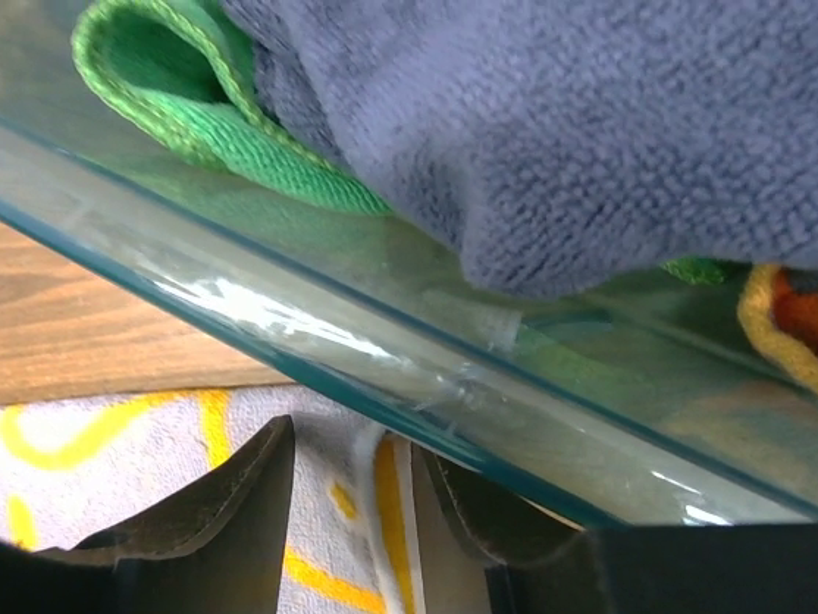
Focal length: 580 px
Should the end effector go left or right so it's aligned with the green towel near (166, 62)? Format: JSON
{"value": "left"}
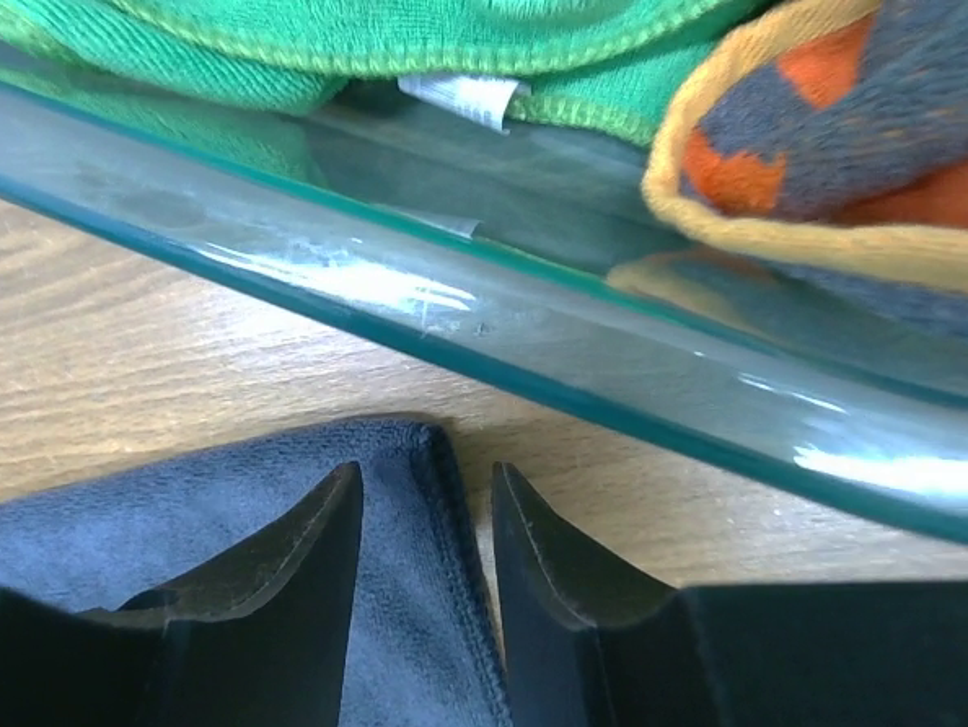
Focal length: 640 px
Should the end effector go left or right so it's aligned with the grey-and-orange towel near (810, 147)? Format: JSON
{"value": "right"}
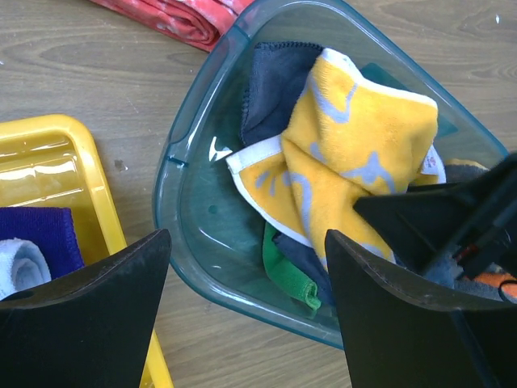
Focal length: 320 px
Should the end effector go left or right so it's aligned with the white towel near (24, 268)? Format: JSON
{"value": "left"}
